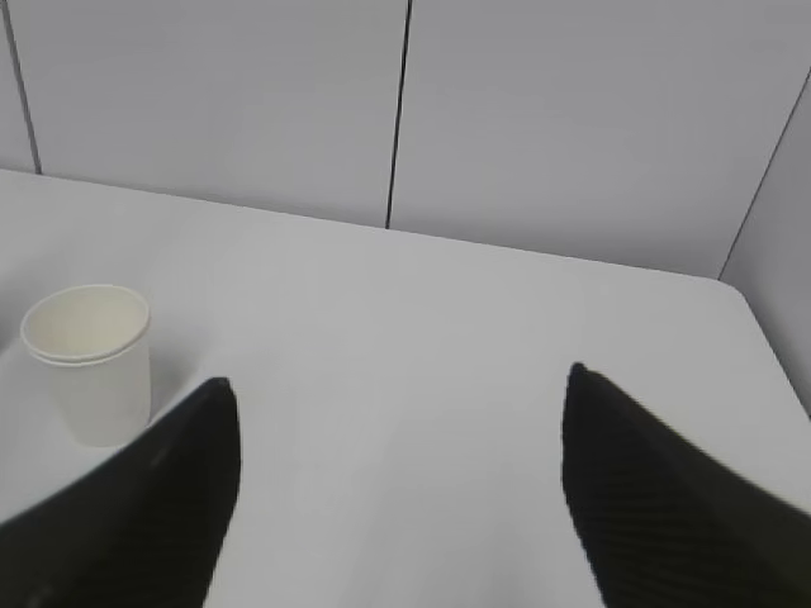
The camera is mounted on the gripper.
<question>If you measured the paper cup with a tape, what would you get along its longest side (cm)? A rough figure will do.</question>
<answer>10 cm</answer>
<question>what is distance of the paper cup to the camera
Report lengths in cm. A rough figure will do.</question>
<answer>42 cm</answer>
